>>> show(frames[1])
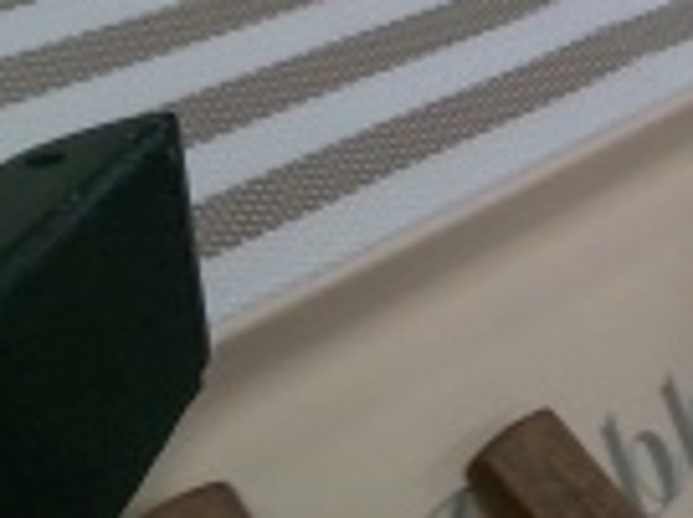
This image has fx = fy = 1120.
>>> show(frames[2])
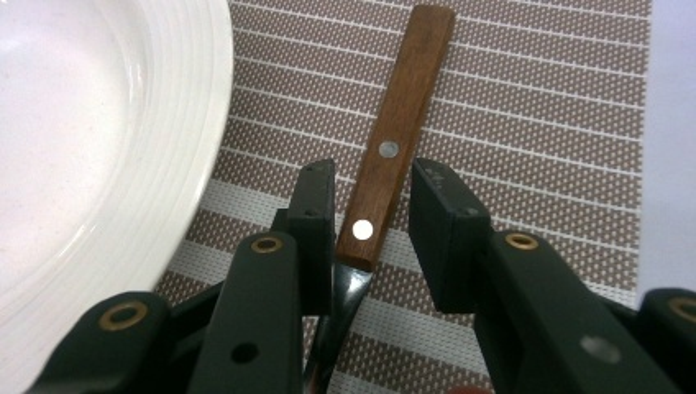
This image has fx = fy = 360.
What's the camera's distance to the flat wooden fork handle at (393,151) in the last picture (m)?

Around 0.114 metres.

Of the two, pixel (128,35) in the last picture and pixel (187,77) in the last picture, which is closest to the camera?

Pixel (187,77) in the last picture.

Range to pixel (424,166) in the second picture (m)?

Around 0.092 metres.

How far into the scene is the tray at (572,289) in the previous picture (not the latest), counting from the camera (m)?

Around 0.193 metres.

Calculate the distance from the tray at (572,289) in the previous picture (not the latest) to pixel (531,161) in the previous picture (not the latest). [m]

Around 0.032 metres.

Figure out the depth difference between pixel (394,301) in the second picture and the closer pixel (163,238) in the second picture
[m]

Around 0.025 metres.

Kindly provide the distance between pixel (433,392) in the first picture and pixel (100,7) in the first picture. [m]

Around 0.104 metres.

